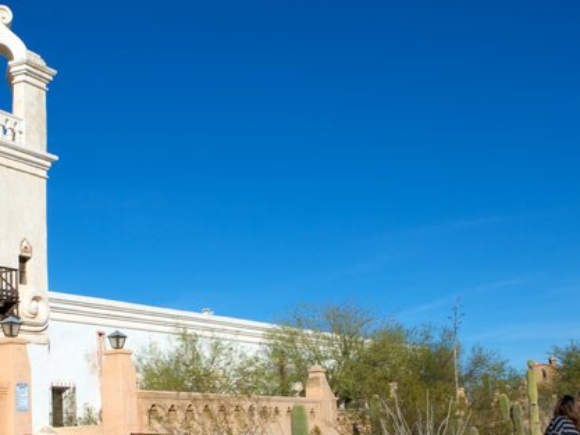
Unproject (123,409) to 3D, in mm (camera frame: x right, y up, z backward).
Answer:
(-3051, -3508, -16680)

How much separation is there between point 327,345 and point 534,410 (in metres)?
12.1

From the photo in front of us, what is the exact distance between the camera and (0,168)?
2331cm

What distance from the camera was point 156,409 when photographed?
17.7m

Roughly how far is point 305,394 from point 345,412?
184 centimetres

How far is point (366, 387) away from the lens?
1131 inches

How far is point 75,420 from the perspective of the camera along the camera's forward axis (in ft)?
85.3

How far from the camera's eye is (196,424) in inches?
727

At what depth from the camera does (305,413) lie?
20.0 metres

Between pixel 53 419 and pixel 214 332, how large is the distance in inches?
360

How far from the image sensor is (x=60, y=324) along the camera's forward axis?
2660 cm

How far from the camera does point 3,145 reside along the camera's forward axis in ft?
76.5

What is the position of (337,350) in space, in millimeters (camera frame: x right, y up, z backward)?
(1597, -4687, -32954)

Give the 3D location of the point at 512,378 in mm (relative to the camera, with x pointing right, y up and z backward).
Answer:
(7388, -5439, -32367)

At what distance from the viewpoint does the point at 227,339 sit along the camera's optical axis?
34.7 meters
